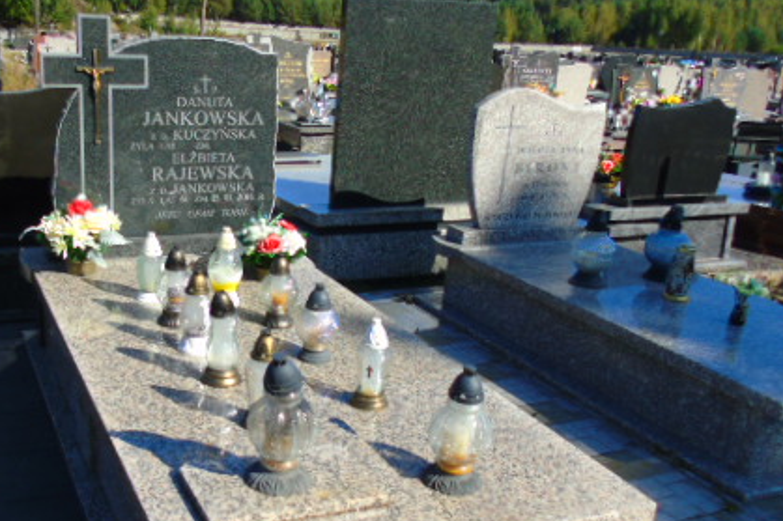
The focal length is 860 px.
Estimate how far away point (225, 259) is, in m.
3.283
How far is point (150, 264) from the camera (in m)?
3.202
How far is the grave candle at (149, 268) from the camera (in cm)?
325.5
